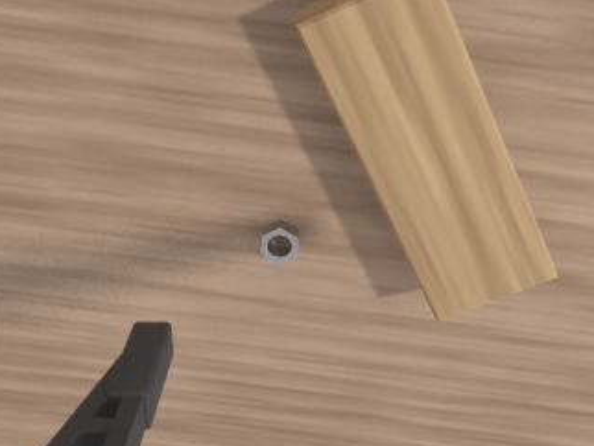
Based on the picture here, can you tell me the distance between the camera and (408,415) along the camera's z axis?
262 millimetres

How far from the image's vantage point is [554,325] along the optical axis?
24.5 cm

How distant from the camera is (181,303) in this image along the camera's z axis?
24.7cm

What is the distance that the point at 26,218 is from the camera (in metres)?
0.236

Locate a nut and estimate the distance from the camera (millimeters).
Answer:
(279, 251), 235 millimeters

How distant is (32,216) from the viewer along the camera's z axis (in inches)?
9.30

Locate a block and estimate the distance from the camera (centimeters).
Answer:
[427, 137], 20.1 centimeters

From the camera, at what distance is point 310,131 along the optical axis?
221 mm

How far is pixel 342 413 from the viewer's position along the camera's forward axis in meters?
0.262
